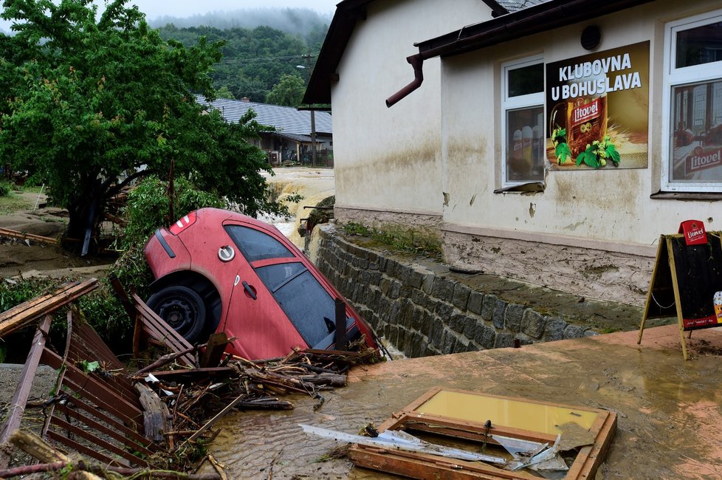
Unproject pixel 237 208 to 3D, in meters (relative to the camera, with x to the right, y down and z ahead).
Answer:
(-3.44, -0.87, 16.97)

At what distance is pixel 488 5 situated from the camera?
9961 millimetres

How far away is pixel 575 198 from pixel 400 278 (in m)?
3.90

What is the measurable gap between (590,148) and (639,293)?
1739 mm

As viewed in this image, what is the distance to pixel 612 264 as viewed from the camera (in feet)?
22.2

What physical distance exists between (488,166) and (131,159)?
27.3 ft

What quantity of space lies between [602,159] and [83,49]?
12388 millimetres

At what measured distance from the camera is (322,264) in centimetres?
1552

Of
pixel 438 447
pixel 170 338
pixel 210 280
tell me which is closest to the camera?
pixel 438 447

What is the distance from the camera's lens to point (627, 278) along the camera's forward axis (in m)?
6.62

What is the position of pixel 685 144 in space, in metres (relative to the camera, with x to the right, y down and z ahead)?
(3.27, -0.96, 6.15)

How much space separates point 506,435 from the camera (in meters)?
3.37

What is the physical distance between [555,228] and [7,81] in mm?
12890

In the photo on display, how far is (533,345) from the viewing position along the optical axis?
562 cm

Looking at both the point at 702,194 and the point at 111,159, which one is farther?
the point at 111,159

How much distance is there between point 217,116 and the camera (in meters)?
15.3

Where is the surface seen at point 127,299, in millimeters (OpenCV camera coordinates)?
(-2190, 557, 5715)

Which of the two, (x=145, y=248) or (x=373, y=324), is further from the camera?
(x=373, y=324)

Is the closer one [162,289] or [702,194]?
[702,194]

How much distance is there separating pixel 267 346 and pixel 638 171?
4.40m

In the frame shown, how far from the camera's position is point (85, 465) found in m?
2.08

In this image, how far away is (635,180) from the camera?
655 cm

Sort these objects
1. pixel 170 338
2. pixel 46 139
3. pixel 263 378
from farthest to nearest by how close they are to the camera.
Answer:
pixel 46 139 > pixel 170 338 > pixel 263 378
